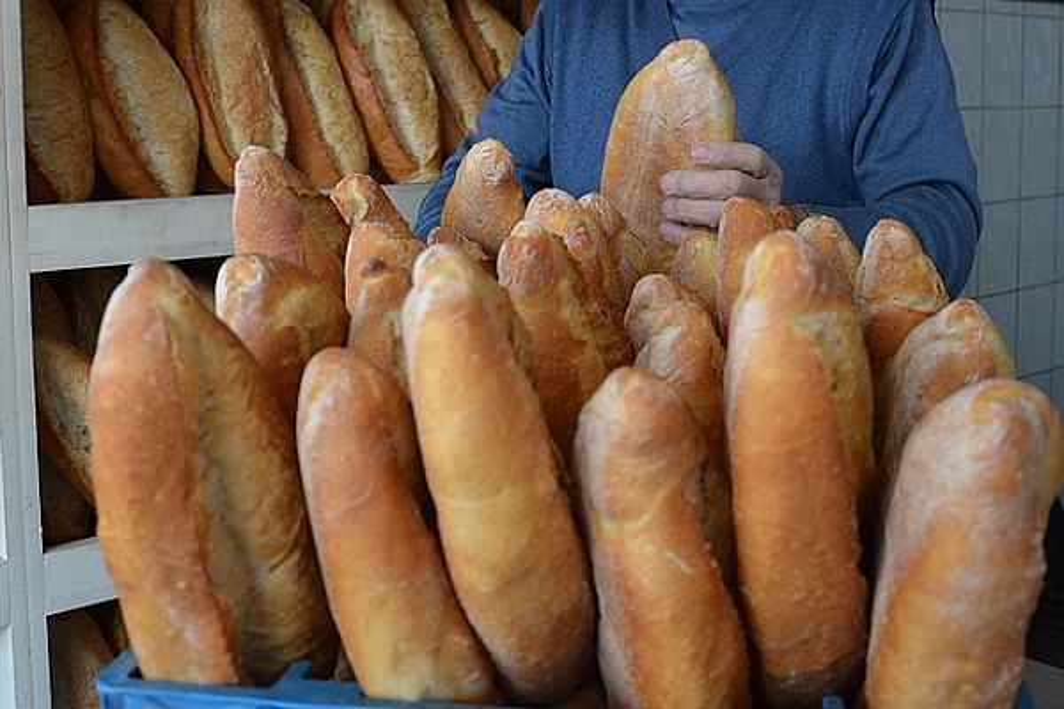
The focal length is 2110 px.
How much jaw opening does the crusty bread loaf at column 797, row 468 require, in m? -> 0.09
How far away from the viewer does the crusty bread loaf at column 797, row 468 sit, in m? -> 1.43
